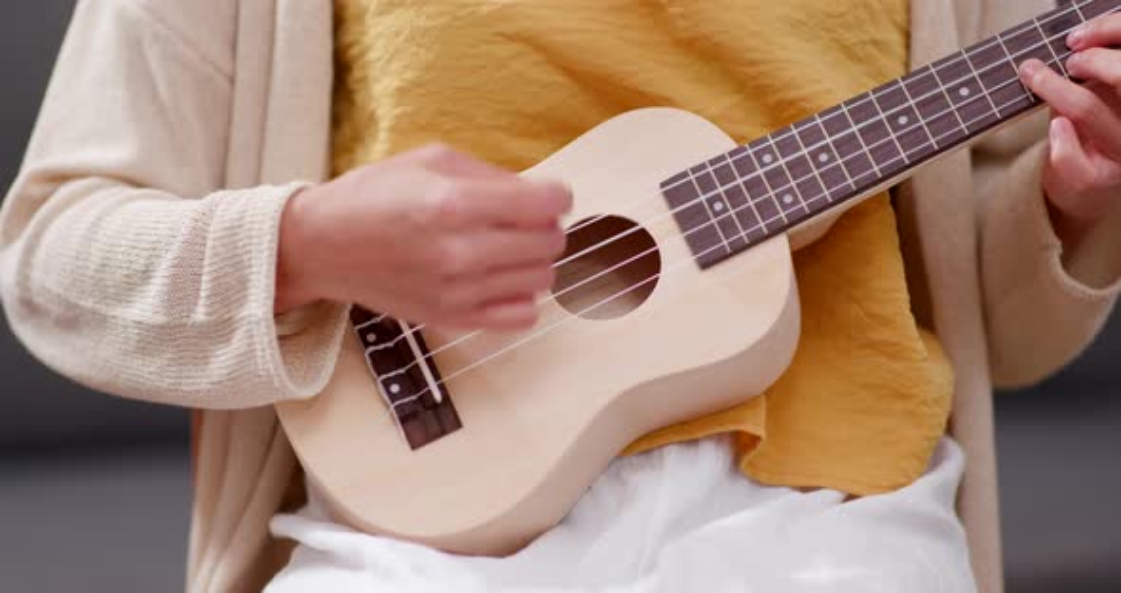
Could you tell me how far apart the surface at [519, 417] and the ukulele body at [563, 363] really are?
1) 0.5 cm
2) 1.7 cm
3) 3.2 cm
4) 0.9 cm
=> 3) 3.2 cm
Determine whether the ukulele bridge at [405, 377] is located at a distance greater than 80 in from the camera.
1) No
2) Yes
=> 1) No
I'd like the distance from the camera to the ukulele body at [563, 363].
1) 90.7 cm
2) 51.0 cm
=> 1) 90.7 cm
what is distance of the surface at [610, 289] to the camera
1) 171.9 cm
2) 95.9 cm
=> 2) 95.9 cm
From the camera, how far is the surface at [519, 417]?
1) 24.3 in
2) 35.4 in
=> 2) 35.4 in
